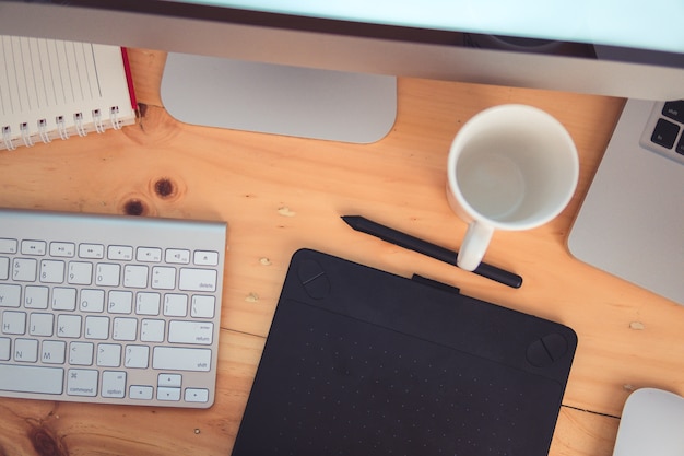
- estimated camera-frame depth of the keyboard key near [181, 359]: 72.2 cm
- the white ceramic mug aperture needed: 8.8 cm
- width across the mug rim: 8.1 cm
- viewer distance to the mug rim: 64.1 cm
